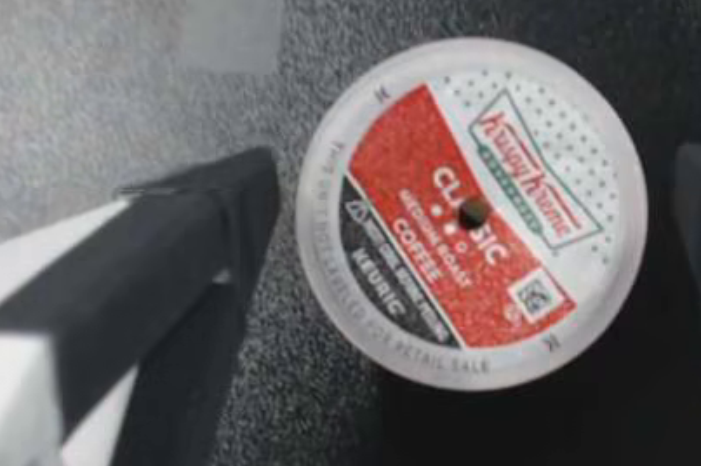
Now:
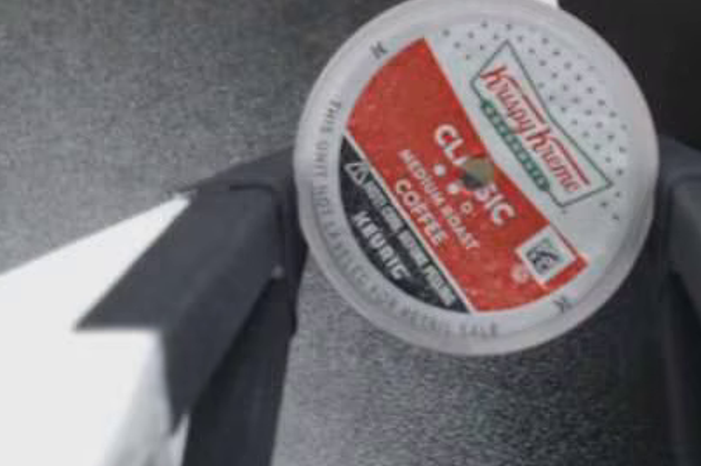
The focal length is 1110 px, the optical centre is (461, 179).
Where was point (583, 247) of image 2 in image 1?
moved
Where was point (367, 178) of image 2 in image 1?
moved
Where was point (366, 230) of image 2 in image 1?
moved
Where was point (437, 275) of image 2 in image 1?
moved
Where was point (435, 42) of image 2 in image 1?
moved
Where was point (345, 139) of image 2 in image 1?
moved
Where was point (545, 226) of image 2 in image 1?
moved
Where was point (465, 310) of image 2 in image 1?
moved
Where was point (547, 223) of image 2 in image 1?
moved
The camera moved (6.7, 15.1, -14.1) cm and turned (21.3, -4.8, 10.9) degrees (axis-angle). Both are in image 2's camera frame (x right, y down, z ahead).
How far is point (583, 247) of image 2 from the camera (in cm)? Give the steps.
Same point in image 1: it moved, so can't triangulate
Depth by eye ≈ 11.6 cm
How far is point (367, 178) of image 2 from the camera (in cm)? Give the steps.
Same point in image 1: it moved, so can't triangulate
Depth by eye ≈ 11.8 cm
